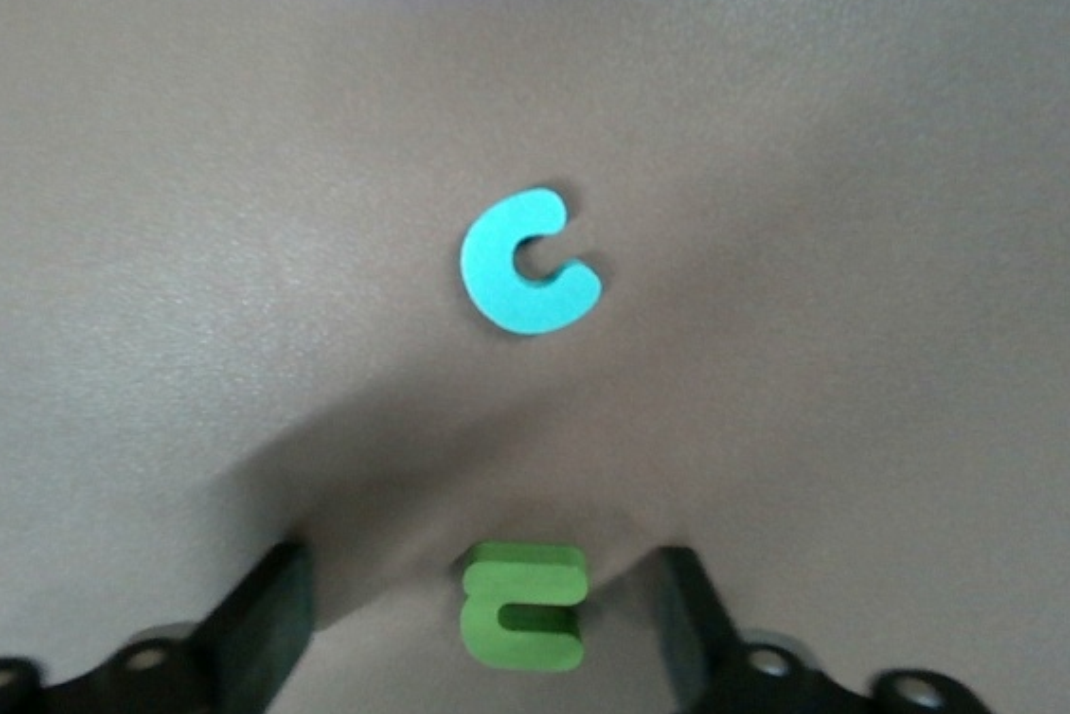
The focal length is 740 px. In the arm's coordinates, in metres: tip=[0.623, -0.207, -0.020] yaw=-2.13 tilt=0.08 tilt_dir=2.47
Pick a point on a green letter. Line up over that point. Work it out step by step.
Green letter: at (525, 605)
Where the gripper would land: (484, 590)
Gap right in the image ≈ 0.009 m
Gap up in the image ≈ 0.006 m (measured parallel to the ground, though from here the point appears below the landing spot)
Image right, in the arm's axes = (cos(yaw), sin(yaw)) = (cos(-2.13), sin(-2.13)) = (-0.531, -0.848)
Image up, in the arm's axes = (-sin(yaw), cos(yaw)) = (0.848, -0.531)
Move = gap right × image right + gap up × image up = 0.009 × (-0.531, -0.848) + 0.006 × (0.848, -0.531) = (0.000, -0.011) m
New position = tip + move = (0.623, -0.207) + (0.000, -0.011) = (0.623, -0.218) m
Distance to move = √(0.000² + (-0.011)²) = 0.011 m
Lined up before moving (within 0.02 m)? 0.011 < 0.02, so yes
